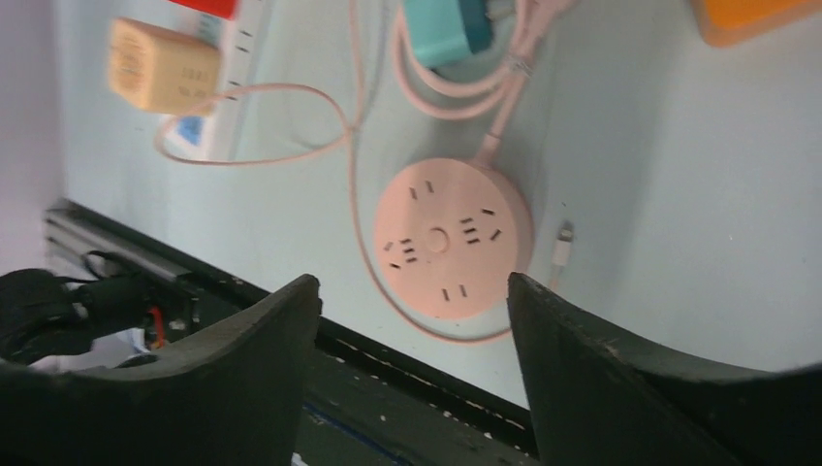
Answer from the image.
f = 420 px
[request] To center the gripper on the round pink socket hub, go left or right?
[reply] Right.
